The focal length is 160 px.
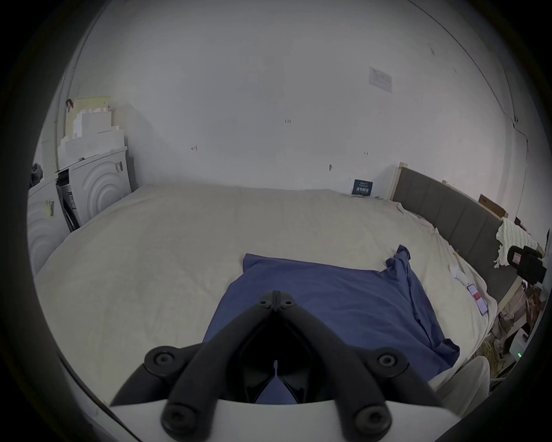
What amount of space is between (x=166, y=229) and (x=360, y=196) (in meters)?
1.203

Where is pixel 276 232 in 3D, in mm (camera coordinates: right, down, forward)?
(0, 41, 595)

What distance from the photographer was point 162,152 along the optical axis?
0.976 meters

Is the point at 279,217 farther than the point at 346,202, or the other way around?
the point at 346,202

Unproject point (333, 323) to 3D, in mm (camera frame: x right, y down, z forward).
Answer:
(127, 228, 302)

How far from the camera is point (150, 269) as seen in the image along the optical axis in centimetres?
36.4

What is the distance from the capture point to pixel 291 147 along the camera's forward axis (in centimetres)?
102.3

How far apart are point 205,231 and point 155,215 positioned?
303 millimetres

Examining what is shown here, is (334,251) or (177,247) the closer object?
(177,247)

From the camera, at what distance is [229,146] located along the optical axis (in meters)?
1.000

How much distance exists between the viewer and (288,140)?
0.998 m

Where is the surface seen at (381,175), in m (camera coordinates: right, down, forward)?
(0.858, -0.371, 1.117)

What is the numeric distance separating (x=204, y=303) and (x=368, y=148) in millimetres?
1321

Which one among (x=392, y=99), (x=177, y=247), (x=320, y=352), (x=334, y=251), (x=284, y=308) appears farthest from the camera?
(x=392, y=99)

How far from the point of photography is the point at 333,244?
561mm

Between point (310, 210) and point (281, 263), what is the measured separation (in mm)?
416

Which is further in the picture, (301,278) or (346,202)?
(346,202)

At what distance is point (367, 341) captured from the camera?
0.839ft

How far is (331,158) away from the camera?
1062 mm

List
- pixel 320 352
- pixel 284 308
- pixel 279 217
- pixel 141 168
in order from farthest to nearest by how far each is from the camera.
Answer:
pixel 141 168, pixel 279 217, pixel 284 308, pixel 320 352

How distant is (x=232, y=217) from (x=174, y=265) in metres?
0.320

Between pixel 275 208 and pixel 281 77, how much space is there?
86.4 cm

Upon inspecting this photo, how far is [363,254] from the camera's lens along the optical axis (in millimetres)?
519
